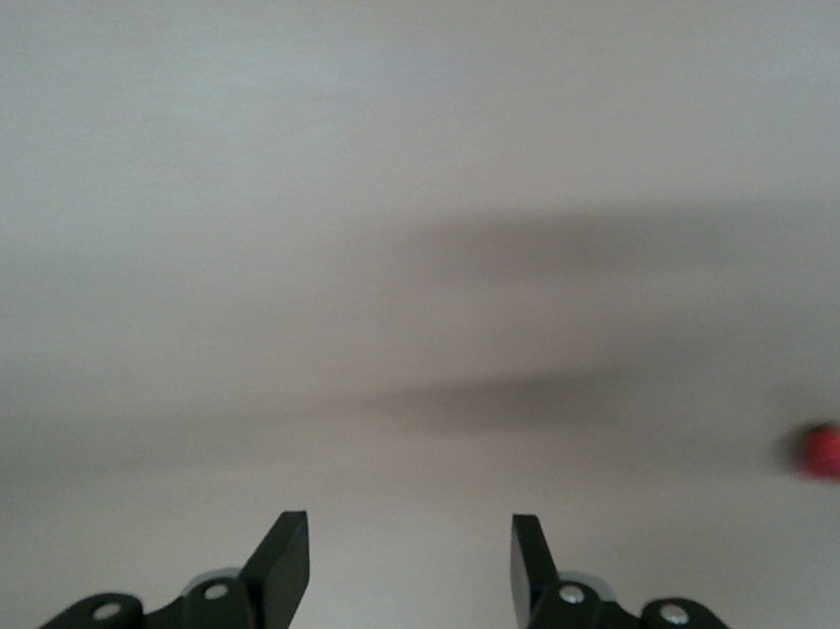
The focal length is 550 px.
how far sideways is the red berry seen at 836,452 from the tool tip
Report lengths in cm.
Right: 23.0 cm.
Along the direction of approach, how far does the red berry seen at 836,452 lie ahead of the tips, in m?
0.136 m.
